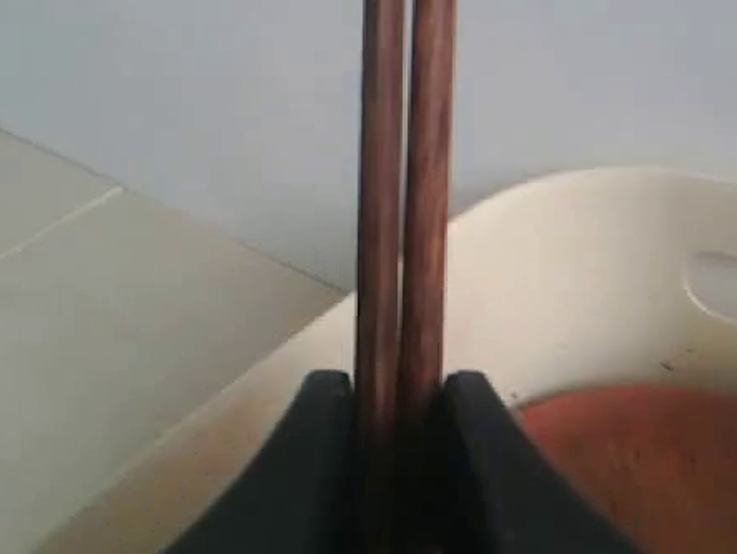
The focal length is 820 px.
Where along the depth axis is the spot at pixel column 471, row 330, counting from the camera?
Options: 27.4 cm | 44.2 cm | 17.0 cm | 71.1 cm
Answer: 27.4 cm
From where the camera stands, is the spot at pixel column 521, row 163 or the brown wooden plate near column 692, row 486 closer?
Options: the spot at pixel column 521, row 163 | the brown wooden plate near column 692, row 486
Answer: the brown wooden plate near column 692, row 486
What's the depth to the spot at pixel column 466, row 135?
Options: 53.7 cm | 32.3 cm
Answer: 32.3 cm
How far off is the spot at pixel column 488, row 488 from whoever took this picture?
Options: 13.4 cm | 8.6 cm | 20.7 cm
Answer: 8.6 cm
